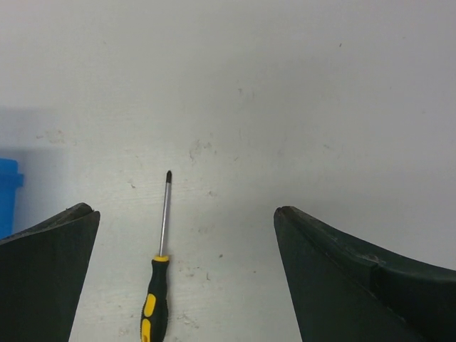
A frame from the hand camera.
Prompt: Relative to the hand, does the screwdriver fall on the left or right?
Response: Left.

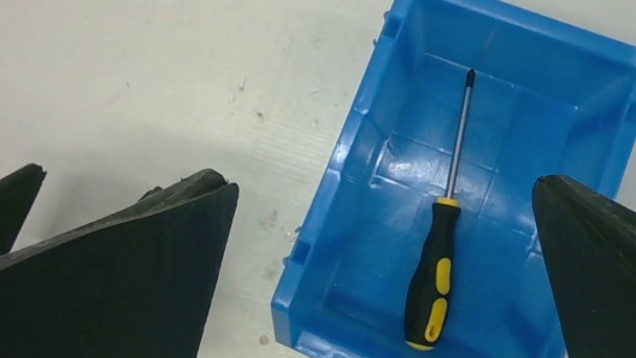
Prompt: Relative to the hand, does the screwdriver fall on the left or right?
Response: Right.

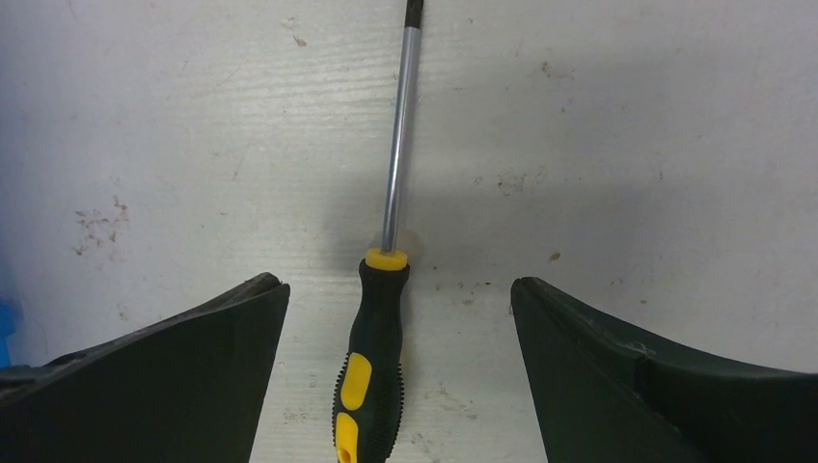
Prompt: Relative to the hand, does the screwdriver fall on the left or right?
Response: Left.

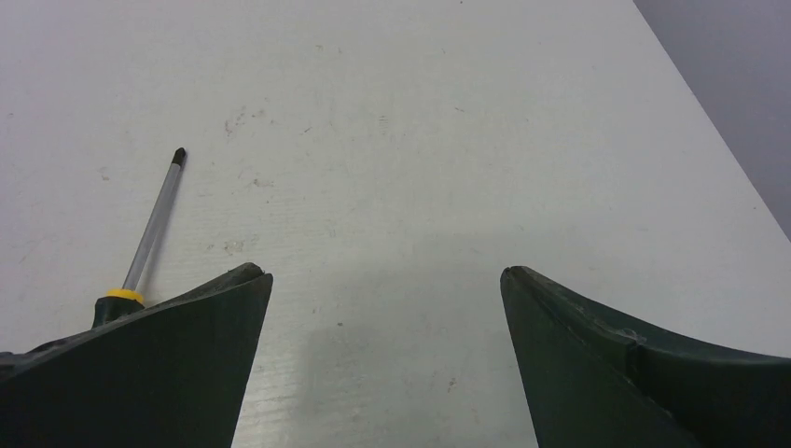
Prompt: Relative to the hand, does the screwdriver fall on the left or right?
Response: Left.

